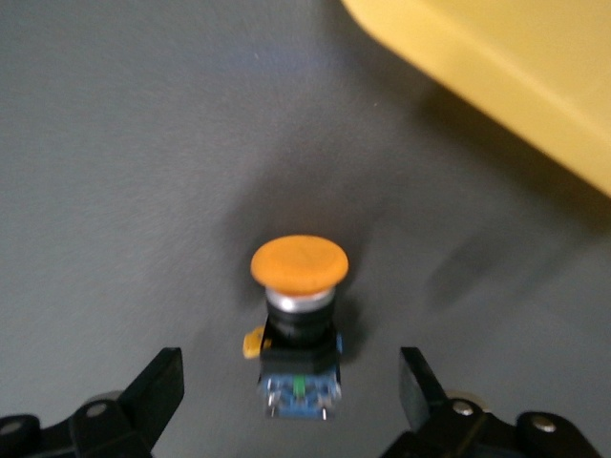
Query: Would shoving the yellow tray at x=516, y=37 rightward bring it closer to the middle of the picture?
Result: no
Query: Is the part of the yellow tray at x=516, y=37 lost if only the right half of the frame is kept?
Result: no
